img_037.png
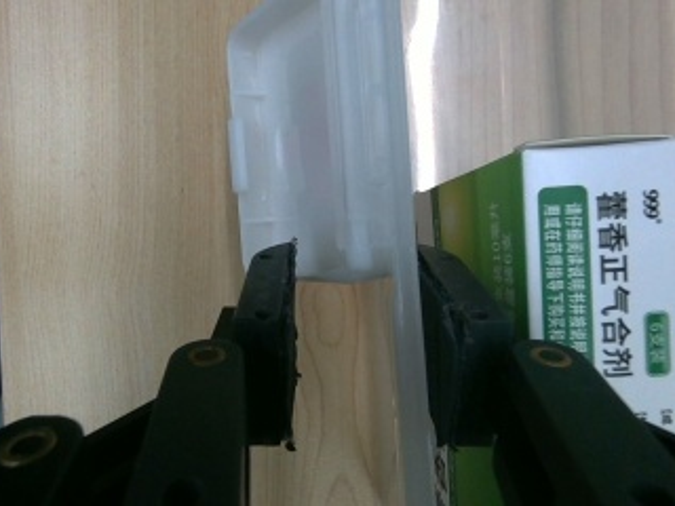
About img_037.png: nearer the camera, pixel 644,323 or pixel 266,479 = Pixel 644,323
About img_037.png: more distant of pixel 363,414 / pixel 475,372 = Pixel 363,414
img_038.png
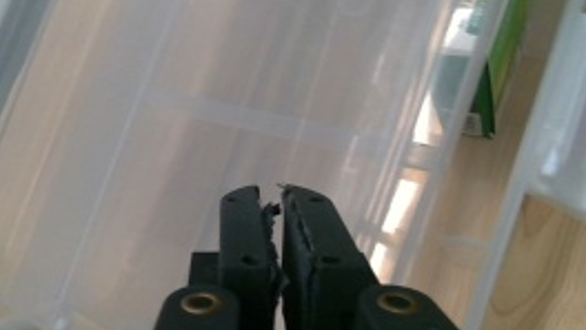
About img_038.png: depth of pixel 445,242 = 27.4cm
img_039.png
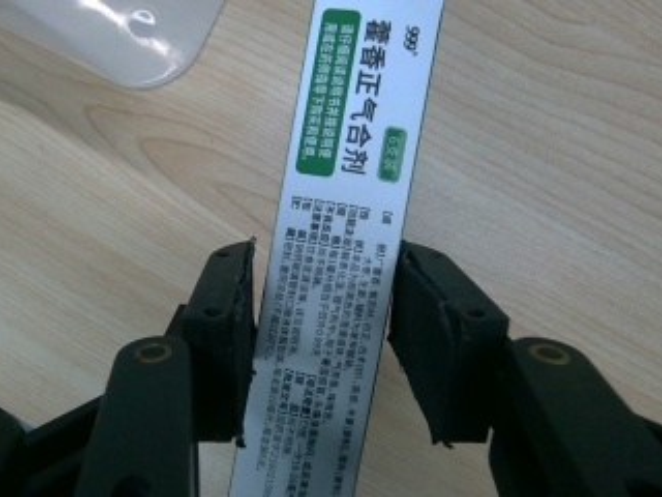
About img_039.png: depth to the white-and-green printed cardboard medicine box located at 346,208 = 8.9cm
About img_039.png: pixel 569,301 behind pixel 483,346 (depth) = 12.1cm
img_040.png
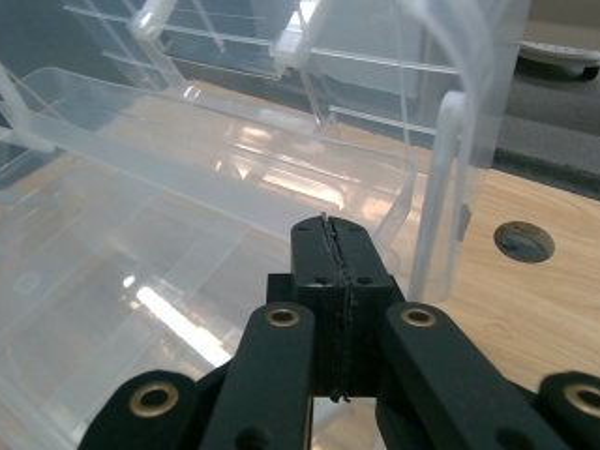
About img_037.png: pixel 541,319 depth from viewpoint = 8.4cm
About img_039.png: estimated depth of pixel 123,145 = 18.6cm
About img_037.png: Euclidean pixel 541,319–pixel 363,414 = 11.2cm
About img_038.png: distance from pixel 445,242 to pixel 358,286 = 20.7cm
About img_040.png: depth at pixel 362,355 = 8.5cm
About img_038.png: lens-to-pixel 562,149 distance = 17.9cm
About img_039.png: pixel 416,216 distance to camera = 19.2cm
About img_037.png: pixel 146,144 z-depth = 17.4cm
